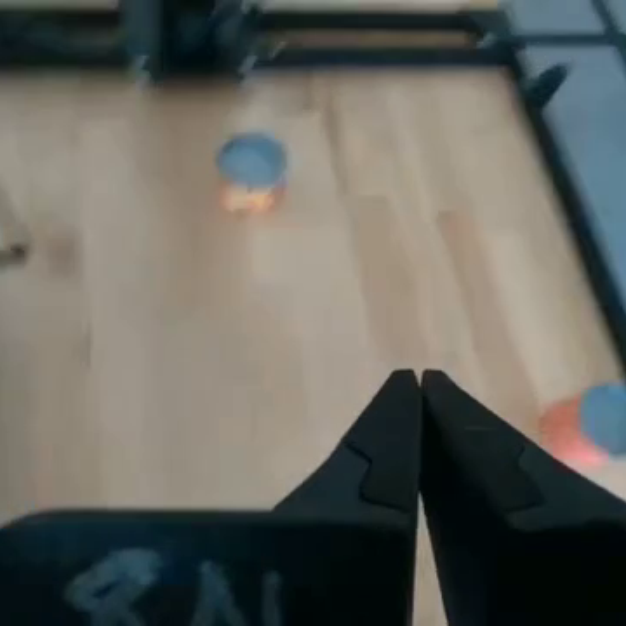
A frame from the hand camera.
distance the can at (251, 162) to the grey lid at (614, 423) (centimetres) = 39.2
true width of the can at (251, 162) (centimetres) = 5.6
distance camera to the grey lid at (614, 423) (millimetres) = 466
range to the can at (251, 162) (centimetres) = 51.5
